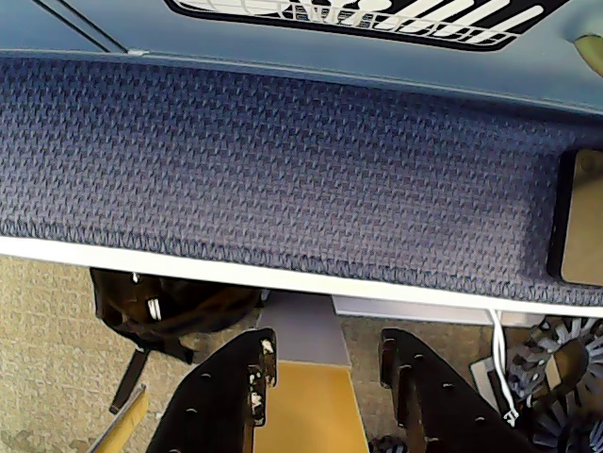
Input: please estimate depth for pixel <252, 87>
A. 6.4 cm
B. 12.7 cm
C. 25.1 cm
Output: C
Input: Can you tell how far pixel <233, 72> is from the camera?
A. 43.8 cm
B. 8.1 cm
C. 25.0 cm
D. 14.2 cm
Output: C
Input: In the actual world, the blue woven mat at <283, 169> is how far from pixel <393, 78>?
A. 2.0 cm
B. 3.5 cm
C. 5.9 cm
D. 1.2 cm
Output: C
Input: What distance is the blue woven mat at <283, 169> from the camera at?
A. 49.7 cm
B. 25.5 cm
Output: B
Input: What's the straight distance from pixel <283, 146> over to pixel <308, 112>?
A. 2.8 cm
B. 1.7 cm
C. 4.6 cm
D. 7.4 cm
Output: B
